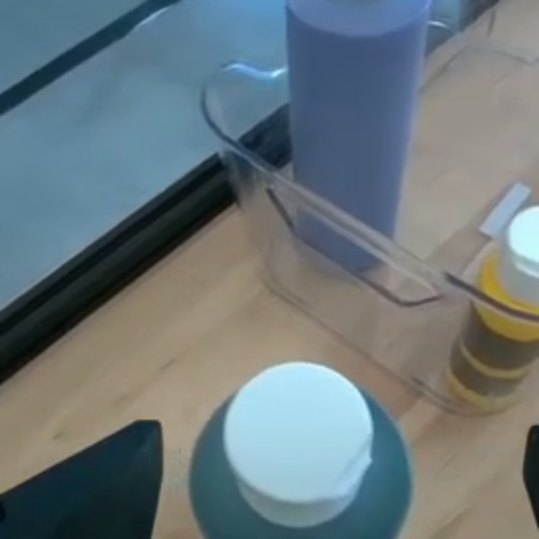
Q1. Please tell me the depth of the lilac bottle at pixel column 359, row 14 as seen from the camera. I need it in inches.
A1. Around 8.2 in.

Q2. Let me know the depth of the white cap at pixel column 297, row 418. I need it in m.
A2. Around 0.119 m.

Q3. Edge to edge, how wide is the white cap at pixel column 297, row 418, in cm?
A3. Around 2.7 cm.

